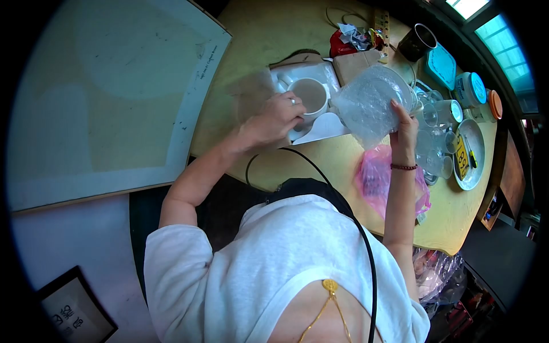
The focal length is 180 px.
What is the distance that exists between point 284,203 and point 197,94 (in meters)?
0.454

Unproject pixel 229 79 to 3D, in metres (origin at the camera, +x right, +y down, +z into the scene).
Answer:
(-0.164, -0.315, 0.544)

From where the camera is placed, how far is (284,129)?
0.957 ft

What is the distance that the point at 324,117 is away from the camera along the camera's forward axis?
0.323m

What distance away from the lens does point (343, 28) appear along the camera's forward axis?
0.286 meters

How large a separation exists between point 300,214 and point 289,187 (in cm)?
17.6

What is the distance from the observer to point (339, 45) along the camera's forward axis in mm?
330

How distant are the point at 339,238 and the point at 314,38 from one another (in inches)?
24.41

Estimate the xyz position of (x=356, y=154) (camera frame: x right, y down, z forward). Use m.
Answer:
(0.261, -0.051, 0.525)

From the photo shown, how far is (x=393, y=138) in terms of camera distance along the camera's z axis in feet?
0.969

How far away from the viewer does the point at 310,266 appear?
0.189 m

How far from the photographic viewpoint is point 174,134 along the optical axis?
0.503 m

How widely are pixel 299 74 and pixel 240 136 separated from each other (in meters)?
0.202

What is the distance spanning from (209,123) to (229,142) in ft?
1.186

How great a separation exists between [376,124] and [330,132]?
9.8 cm

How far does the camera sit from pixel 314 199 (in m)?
0.356

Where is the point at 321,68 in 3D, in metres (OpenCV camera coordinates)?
(0.105, -0.234, 0.348)

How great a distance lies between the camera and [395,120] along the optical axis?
275 millimetres
